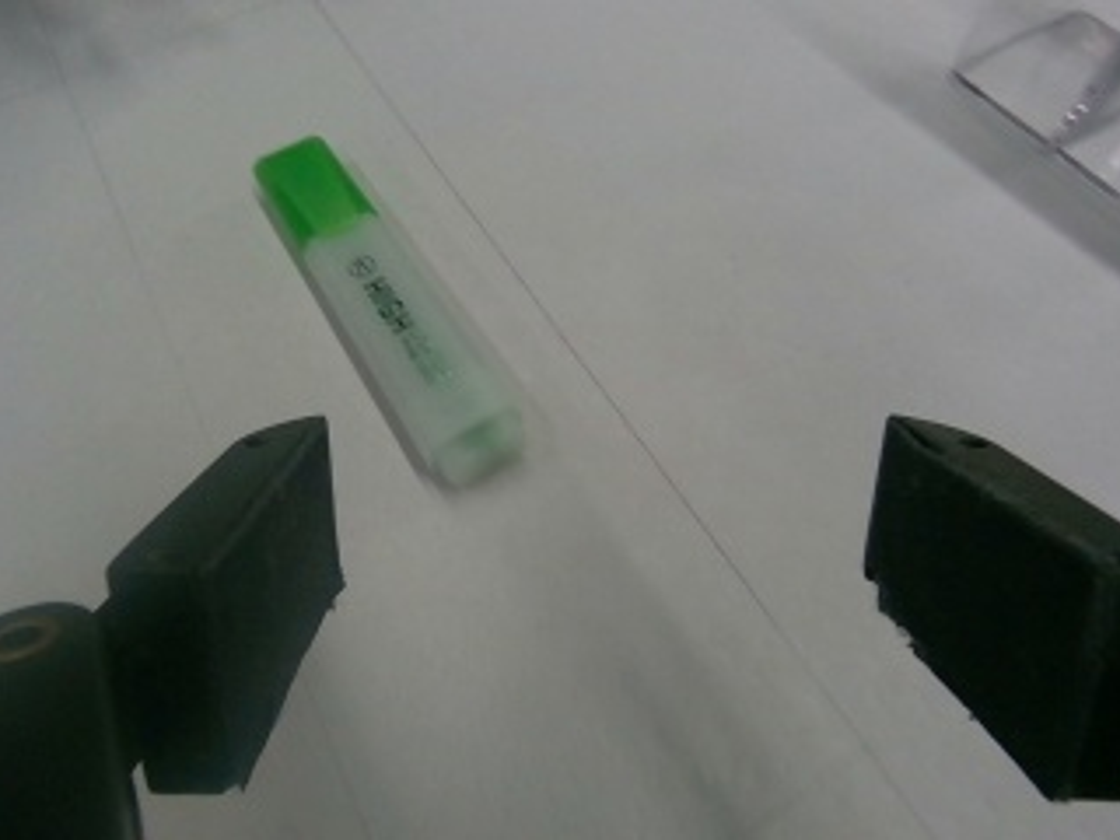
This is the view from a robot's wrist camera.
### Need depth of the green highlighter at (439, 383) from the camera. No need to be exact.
about 7 inches

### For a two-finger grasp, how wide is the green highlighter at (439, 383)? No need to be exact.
about 1 inch

